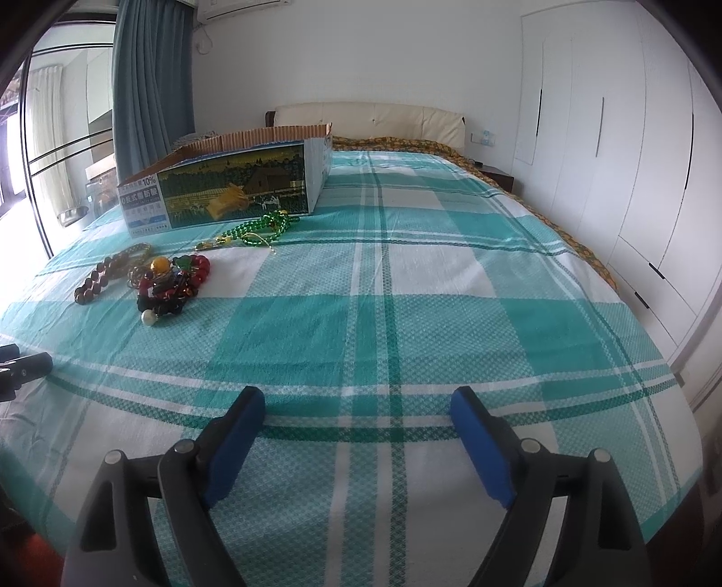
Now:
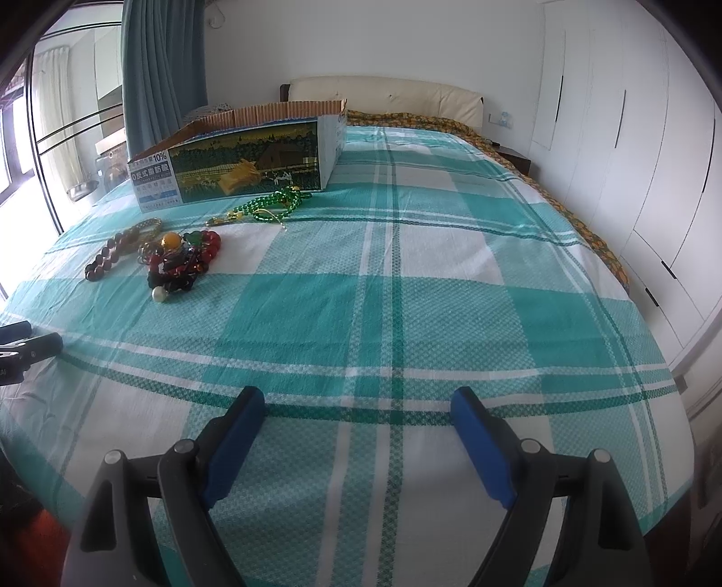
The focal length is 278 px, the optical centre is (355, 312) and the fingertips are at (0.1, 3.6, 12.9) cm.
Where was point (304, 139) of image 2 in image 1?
[291, 162]
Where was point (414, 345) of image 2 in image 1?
[411, 361]
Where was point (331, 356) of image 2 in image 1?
[326, 375]
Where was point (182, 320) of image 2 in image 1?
[172, 344]
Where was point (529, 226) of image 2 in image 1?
[516, 239]
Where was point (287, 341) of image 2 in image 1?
[279, 362]
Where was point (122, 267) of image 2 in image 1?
[111, 291]
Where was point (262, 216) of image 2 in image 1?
[251, 240]
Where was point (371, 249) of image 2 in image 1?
[361, 269]
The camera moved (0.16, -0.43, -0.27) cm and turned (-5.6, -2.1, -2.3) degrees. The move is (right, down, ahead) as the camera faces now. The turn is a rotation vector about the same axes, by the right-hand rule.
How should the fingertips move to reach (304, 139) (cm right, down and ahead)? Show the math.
In image 1: (291, 162)
Lens distortion: too large to triangulate
Estimated depth ≈ 23.6 cm
Right of the camera ≈ -5.1 cm
Down from the camera ≈ -17.3 cm
Offset = (right, down, depth) - fingertips = (-5.1, -17.3, 23.6) - (0.1, 3.6, 12.9) = (-5.2, -20.9, 10.7) cm
If I closed now, would that point be between the fingertips? no
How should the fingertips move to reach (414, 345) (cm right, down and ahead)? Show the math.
In image 1: (411, 361)
Lens distortion: small
With the camera's turn undone = (411, 361) rotated by (5.6, 2.1, 2.3) degrees = (419, 336)
Shift in y = 336 - 345 = -9 px, too small to triangulate
Estimated depth ≈ 13.9 cm
Right of the camera = (x - centre x) × depth / focal length = (414 - 355) × 13.9 / 278 = 3.0 cm
Down from the camera = (y - centre y) × depth / focal length = (345 - 312) × 13.9 / 278 = 1.6 cm
Offset = (right, down, depth) - fingertips = (3.0, 1.6, 13.9) - (0.1, 3.6, 12.9) = (2.9, -2.0, 1.0) cm
If I closed now, would that point be between the fingertips? maybe
